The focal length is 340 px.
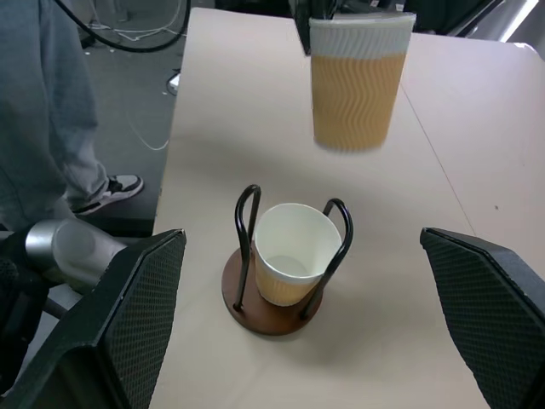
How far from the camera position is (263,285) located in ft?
0.989

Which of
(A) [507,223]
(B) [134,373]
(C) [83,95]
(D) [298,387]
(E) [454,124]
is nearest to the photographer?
(B) [134,373]

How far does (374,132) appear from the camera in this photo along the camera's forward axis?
24.3 cm

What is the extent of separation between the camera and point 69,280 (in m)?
0.426

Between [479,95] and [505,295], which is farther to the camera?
[479,95]

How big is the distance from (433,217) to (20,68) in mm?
719

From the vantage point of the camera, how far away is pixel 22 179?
71.6 centimetres

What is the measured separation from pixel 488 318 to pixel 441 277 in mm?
20

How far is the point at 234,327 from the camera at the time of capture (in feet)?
1.040

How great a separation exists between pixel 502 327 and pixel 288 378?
0.265m

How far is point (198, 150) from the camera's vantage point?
44.3 centimetres

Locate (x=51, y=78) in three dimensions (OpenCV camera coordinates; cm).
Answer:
(-44.9, -26.1, 69.1)

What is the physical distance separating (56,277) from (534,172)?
69.5 cm

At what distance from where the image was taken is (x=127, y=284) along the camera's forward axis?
69mm

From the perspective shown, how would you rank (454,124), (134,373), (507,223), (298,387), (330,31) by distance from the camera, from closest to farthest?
(134,373) → (330,31) → (298,387) → (507,223) → (454,124)

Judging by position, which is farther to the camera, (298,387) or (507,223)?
(507,223)

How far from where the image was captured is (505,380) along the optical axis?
68 mm

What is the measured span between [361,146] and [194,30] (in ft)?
1.657

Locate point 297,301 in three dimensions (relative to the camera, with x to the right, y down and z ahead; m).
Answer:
(0.028, 0.092, 0.318)

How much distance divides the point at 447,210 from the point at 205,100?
0.375 meters

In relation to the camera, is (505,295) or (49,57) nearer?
(505,295)

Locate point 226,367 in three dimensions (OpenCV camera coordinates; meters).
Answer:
(-0.037, 0.145, 0.296)

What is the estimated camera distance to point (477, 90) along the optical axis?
2.061 feet
